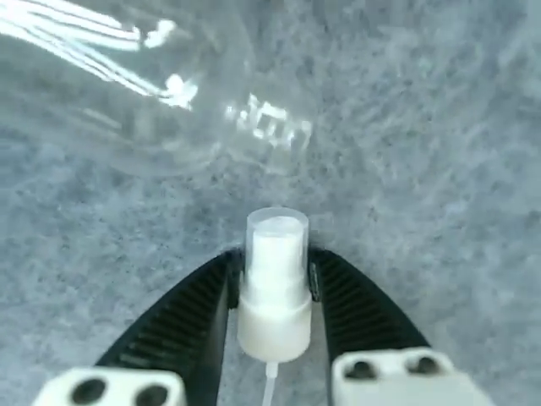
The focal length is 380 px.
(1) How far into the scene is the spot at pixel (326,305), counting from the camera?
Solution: ~98 mm
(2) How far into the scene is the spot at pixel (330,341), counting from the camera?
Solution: ~86 mm
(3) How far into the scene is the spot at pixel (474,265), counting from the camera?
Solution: ~119 mm
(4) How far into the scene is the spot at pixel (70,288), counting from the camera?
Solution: ~129 mm
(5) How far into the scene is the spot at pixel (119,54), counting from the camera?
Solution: ~97 mm
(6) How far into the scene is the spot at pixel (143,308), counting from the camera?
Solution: ~131 mm
